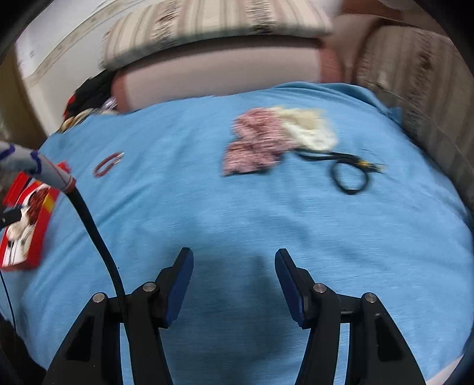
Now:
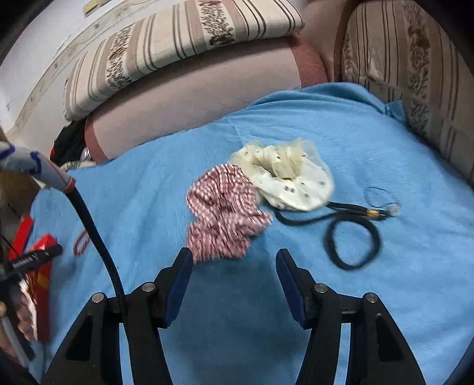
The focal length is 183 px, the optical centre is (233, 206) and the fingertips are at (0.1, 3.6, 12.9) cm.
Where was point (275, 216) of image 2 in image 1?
[292, 151]
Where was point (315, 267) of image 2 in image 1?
[321, 185]
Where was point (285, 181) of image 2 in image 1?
[304, 129]
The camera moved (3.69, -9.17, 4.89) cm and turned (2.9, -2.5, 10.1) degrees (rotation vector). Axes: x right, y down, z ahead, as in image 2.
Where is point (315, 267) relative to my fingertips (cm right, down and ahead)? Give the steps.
In image 1: (321, 185)
Lens distortion: too large to triangulate
Depth by eye ≈ 15.2 cm
Right of the camera ≈ 7.7 cm
Down from the camera ≈ 5.7 cm
Offset = (right, down, depth) - fingertips = (7.7, 5.7, 15.2) - (0.1, 3.6, 12.9) = (7.6, 2.1, 2.3) cm
Between the fingers? no
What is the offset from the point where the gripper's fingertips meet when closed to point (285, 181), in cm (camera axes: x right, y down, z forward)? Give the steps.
In image 1: (304, 129)
Lens distortion: too large to triangulate
Depth by eye ≈ 19.3 cm
Right of the camera ≈ 5.7 cm
Down from the camera ≈ -2.7 cm
Offset = (right, down, depth) - fingertips = (5.7, -2.7, 19.3) - (0.1, 3.6, 12.9) = (5.6, -6.3, 6.4) cm
Between the fingers? no
